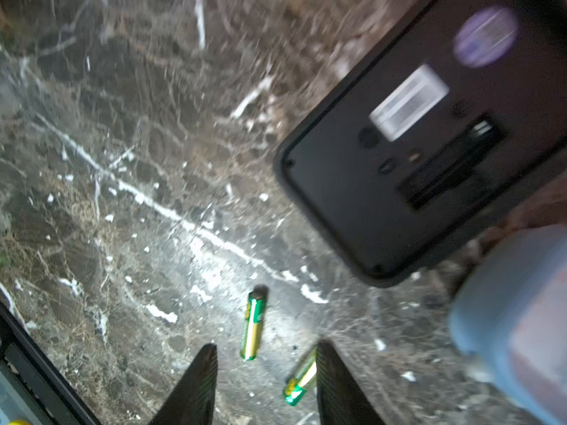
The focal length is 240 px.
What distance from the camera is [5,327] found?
0.741 feet

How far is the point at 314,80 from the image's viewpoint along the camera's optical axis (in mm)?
172

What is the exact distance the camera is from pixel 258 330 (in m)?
0.186

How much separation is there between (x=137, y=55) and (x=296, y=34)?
130 millimetres

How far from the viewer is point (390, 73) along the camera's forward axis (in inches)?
5.30

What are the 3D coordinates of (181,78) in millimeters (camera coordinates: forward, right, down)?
(185, -82, -99)

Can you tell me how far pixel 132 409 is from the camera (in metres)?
0.215

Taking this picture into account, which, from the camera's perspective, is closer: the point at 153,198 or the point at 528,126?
the point at 528,126

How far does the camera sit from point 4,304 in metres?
0.228

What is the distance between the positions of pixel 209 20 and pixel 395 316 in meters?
0.246

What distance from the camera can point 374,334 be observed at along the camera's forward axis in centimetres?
17.9

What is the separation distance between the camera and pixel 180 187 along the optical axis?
0.628 ft

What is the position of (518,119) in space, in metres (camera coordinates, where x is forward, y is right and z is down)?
(0.128, 0.115, -0.042)

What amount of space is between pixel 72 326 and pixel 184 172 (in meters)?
0.190

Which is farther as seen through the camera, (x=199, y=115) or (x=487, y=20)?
(x=199, y=115)

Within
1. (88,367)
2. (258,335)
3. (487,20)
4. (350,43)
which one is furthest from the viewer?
(88,367)

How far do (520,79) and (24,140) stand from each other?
0.371 meters
